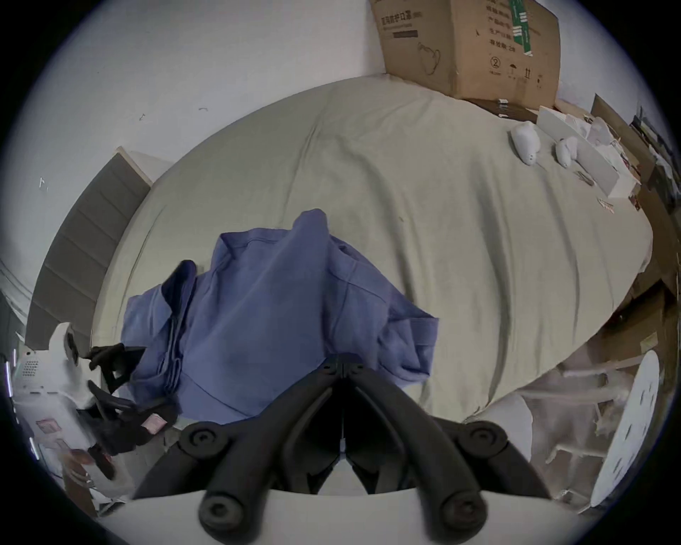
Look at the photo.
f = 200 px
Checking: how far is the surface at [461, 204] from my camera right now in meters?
0.185
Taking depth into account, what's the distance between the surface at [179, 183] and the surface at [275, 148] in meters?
0.428
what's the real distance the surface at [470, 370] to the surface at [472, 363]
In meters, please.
0.006
